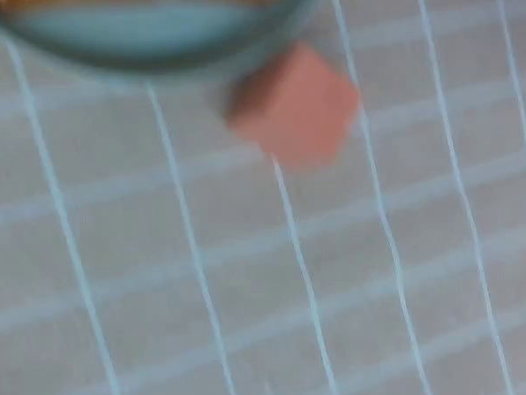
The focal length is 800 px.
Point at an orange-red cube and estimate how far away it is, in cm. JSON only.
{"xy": [296, 100], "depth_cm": 30.7}
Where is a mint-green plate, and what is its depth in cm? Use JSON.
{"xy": [168, 38], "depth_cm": 31.8}
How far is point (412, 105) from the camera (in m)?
0.374
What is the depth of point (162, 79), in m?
0.299
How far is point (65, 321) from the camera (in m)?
0.302
